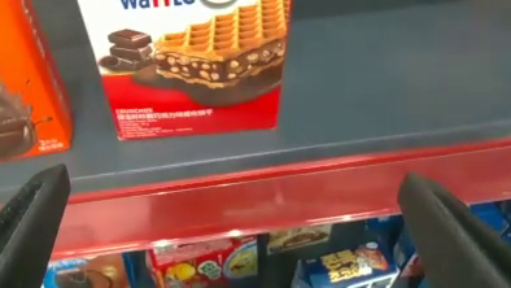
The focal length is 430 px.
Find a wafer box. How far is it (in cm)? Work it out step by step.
Pixel: (187, 25)
Opposite edges: (94, 53), (285, 53)
Apparent size = 285 - 94 = 191 px
Actual size ≈ 9.5 cm
Depth = focal length * actual size / apparent size = 430 * 9.5 / 191 = 21.4 cm
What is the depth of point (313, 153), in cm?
24.3
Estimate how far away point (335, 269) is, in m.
0.473
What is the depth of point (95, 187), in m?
0.242
